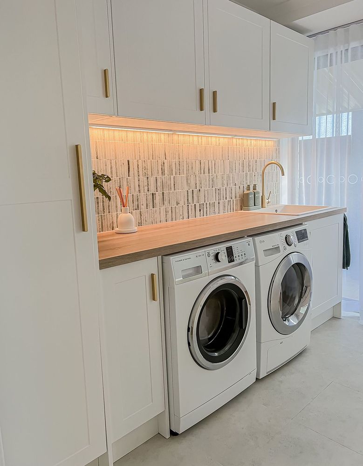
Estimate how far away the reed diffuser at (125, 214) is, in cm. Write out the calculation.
Edges: (126, 186), (126, 234)
Real span: about 27.5 cm
Span in pixels = 234 - 186 = 48 px
Focal length: about 380 px
Distance from the camera = focal length * real span / span in pixels = 380 * 27.5 / 48 = 217.7 cm
